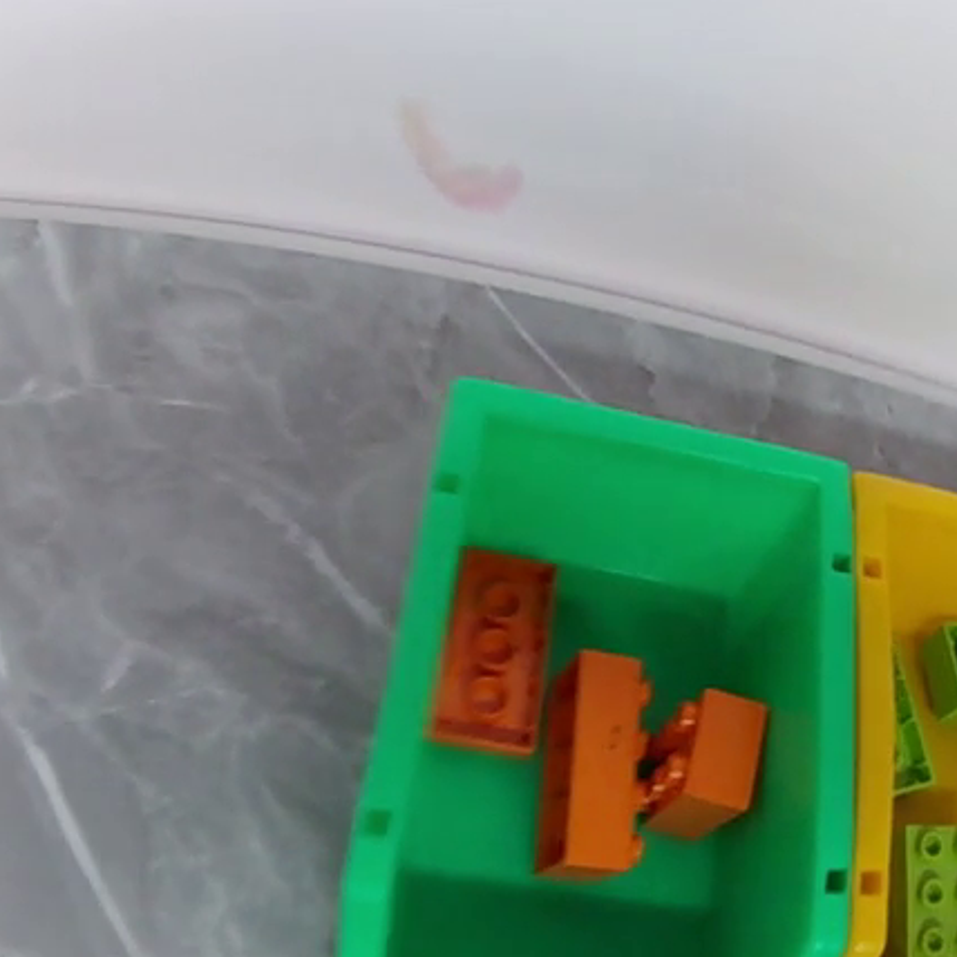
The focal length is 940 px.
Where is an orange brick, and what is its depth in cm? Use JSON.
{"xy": [495, 660], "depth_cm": 29.3}
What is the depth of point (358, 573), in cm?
31.2
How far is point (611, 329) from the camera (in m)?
0.38
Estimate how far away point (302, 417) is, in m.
0.33
